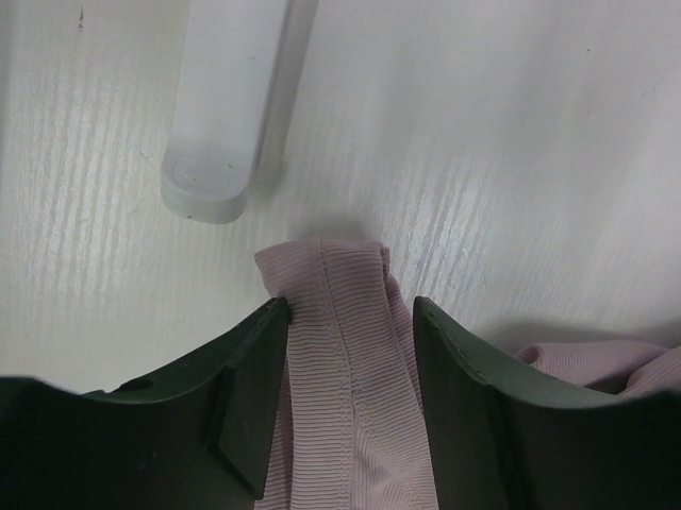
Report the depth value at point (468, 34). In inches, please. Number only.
6.2
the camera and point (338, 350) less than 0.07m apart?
no
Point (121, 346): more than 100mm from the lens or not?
yes
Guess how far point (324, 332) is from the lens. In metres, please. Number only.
0.150
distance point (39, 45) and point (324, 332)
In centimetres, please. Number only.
14.3
